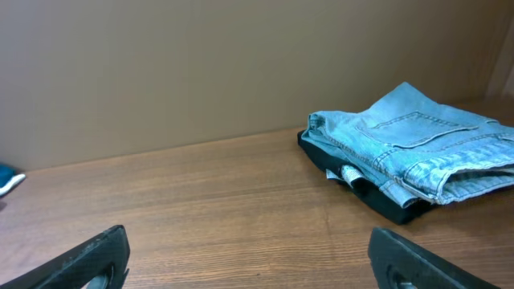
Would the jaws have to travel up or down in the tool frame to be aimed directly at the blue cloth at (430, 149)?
In the gripper's own frame, the vertical direction toward the blue cloth at (430, 149) is down.
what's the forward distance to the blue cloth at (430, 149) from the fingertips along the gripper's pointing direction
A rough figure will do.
Estimated 9 inches.
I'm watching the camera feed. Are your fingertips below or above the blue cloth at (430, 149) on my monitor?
The fingertips appear below the blue cloth at (430, 149) in the photo.
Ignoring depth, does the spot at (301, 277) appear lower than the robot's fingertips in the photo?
Yes.
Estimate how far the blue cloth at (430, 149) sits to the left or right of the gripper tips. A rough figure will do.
Roughly 9 inches to the right for the blue cloth at (430, 149).
